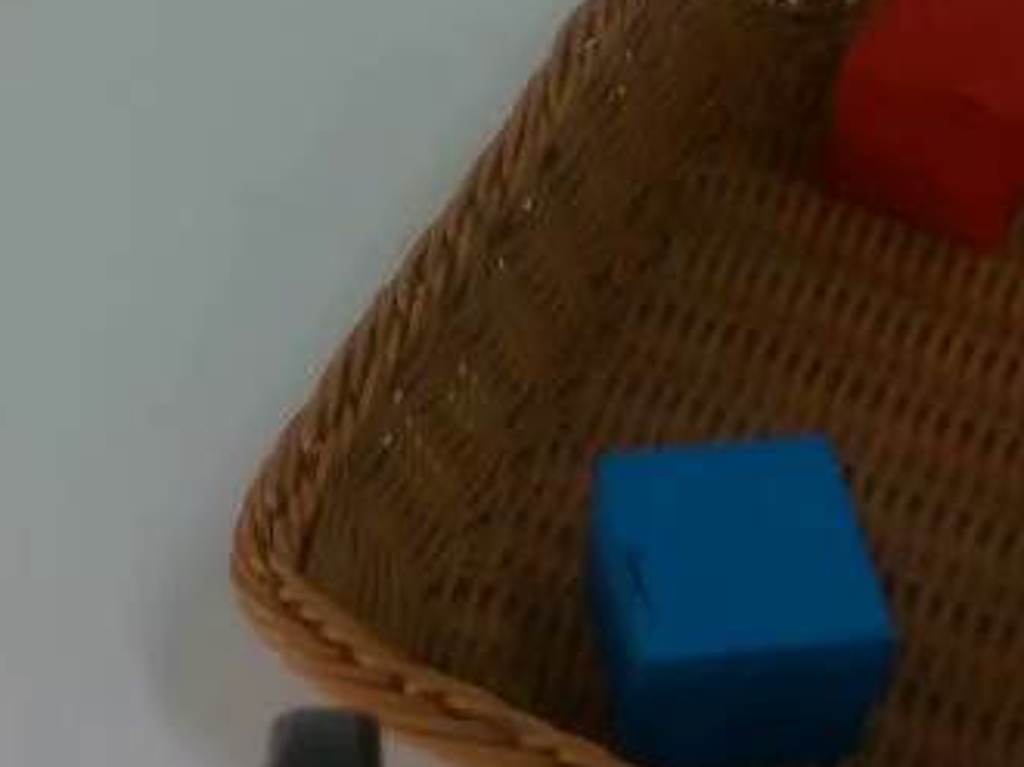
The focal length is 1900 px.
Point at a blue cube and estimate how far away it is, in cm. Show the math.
Position in the image: (736, 603)
Edges: (595, 621), (879, 589)
Size in pixels = √((879 − 595)² + (621 − 589)²) = 286 px
Real size ≈ 5.8 cm
Depth = focal length × real size / size in pixels = 1900 × 5.8 / 286 = 38.5 cm
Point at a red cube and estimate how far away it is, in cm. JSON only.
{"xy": [957, 63], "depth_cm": 46.5}
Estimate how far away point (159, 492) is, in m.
0.477
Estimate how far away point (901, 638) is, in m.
0.430
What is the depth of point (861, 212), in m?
0.508
